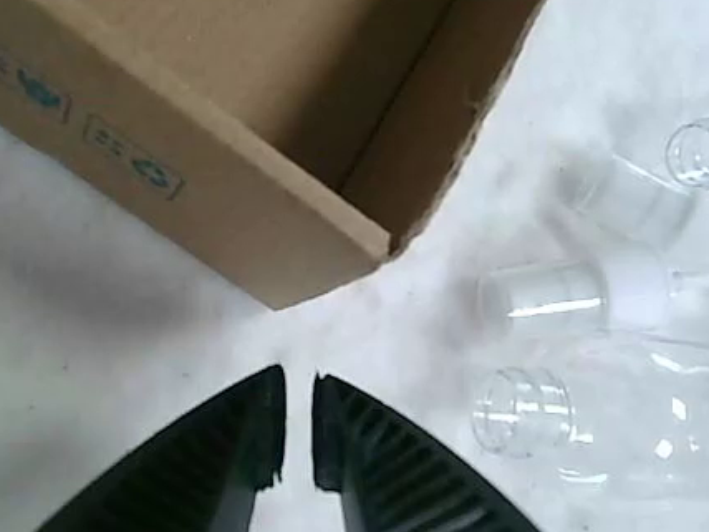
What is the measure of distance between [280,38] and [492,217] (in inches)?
3.05

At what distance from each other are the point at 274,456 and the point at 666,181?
0.16 m

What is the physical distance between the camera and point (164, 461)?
0.11 m

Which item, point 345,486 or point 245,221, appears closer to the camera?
point 345,486

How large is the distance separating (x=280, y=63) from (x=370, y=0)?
1.31 inches

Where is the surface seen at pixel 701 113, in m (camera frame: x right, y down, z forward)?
(0.114, -0.050, 0.249)

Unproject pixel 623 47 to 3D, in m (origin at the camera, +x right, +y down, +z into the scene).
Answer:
(0.086, -0.070, 0.242)

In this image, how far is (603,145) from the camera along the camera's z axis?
0.752 feet

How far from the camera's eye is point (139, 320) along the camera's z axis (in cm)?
17.1

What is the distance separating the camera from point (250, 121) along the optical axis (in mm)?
185

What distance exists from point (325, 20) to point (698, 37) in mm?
141

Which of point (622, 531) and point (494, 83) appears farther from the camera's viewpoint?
point (622, 531)

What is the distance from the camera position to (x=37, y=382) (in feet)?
0.52

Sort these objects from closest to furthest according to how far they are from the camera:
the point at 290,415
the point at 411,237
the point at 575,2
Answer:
the point at 411,237, the point at 290,415, the point at 575,2

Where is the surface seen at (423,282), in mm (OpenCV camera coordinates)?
(19, 5, 203)

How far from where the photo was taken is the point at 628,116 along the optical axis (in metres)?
0.23

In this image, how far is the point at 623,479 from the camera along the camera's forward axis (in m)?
0.21

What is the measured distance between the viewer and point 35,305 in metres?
0.16

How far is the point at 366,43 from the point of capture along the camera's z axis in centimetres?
20.0

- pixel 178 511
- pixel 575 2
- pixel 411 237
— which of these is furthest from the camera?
pixel 575 2

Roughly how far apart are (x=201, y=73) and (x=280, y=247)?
0.192ft

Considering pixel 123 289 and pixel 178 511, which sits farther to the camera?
pixel 123 289

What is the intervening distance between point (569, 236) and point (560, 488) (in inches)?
2.80
